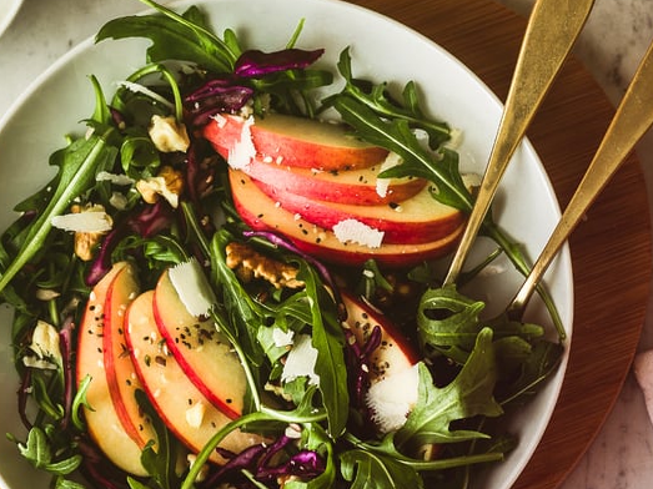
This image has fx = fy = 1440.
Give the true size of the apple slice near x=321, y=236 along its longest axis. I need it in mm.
73
